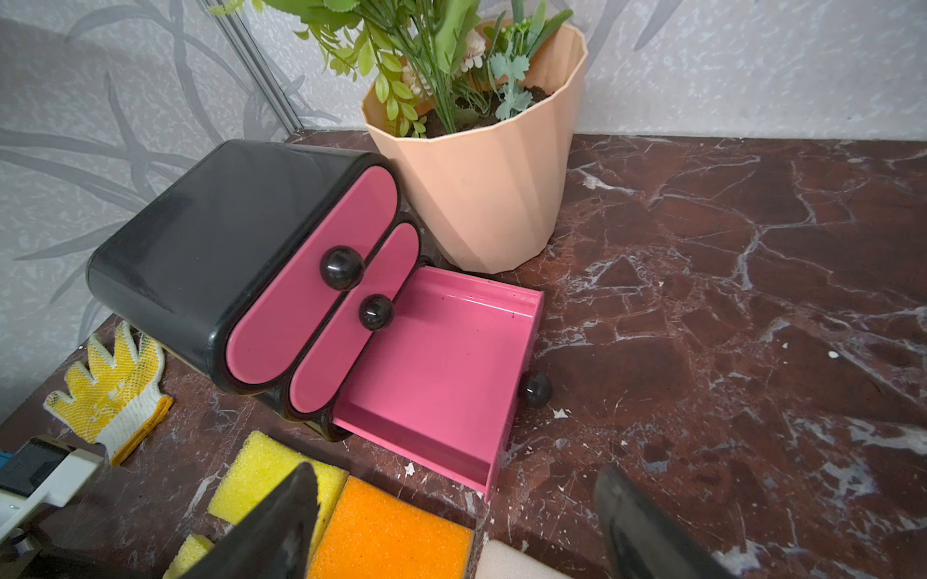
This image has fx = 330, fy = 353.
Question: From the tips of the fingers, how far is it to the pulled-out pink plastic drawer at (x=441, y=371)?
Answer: Roughly 23.0cm.

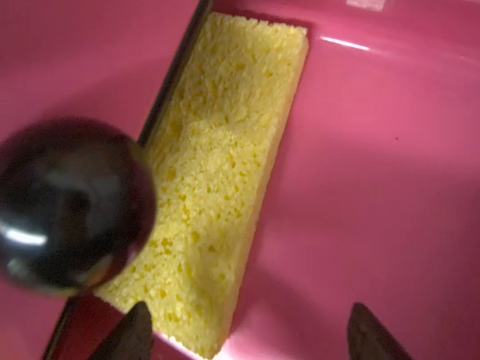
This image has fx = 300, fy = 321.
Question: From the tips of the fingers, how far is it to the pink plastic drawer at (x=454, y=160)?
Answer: Roughly 8.8cm.

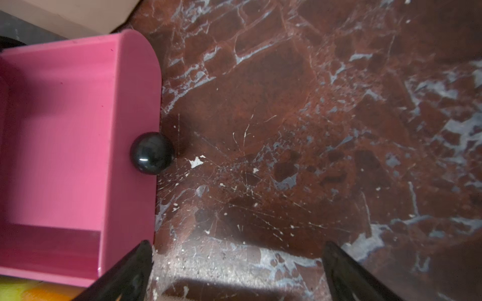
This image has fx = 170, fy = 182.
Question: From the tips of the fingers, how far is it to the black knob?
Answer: Roughly 8.1cm.

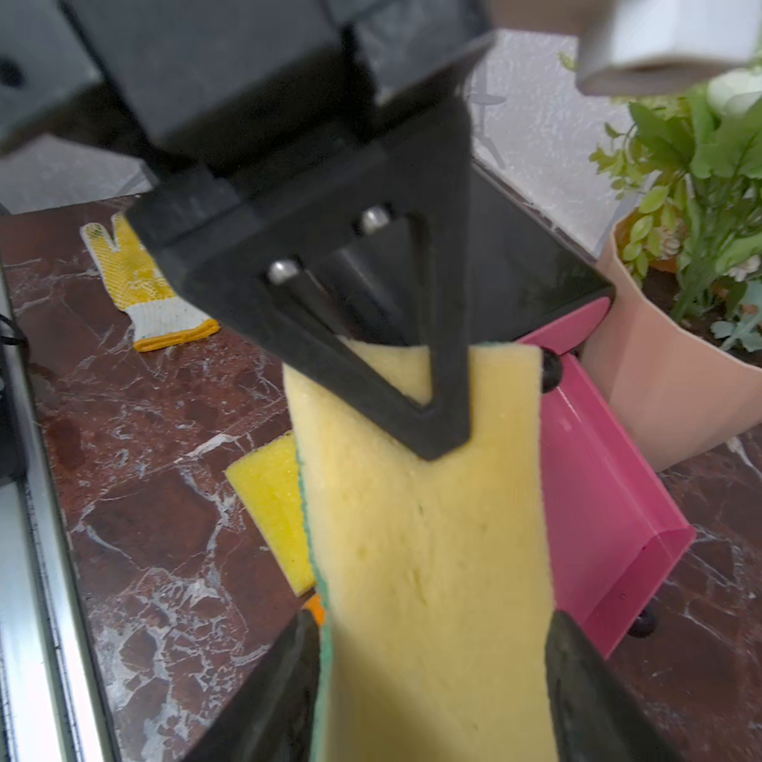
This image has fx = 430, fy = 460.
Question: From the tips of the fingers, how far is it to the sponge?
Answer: Roughly 2.3cm.

